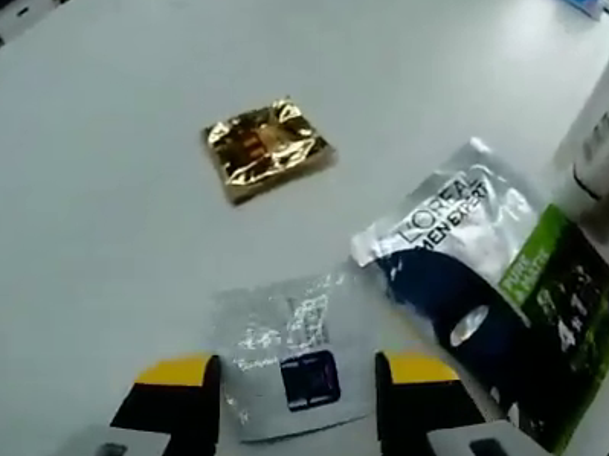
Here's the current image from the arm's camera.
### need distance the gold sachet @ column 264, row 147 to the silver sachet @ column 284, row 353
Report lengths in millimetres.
114 millimetres.

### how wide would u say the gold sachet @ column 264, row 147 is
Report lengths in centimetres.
6.2 centimetres.

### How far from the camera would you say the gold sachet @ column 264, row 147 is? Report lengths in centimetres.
18.4 centimetres.

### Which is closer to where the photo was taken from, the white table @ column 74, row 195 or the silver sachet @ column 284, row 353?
The silver sachet.

